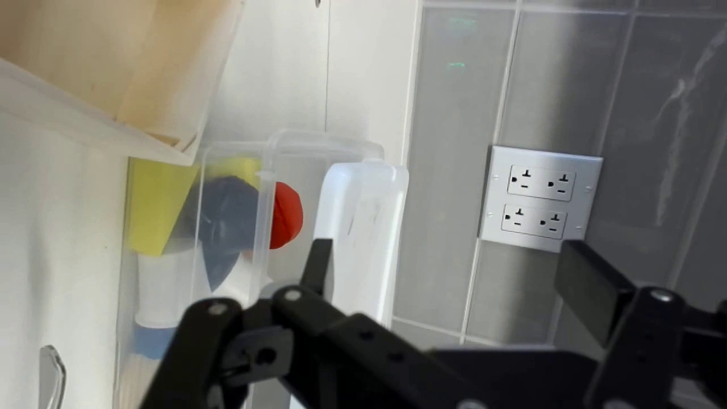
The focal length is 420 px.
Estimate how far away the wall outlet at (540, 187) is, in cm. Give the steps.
Actual size: about 3.1 cm
Edges: (539, 197), (543, 169)
Size in pixels = sqrt((543 - 539)^2 + (197 - 169)^2) = 28 px
Depth = focal length * actual size / size in pixels = 420 * 3.1 / 28 = 46.5 cm
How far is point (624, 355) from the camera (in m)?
0.08
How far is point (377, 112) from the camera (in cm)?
49.4
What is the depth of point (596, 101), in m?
0.43
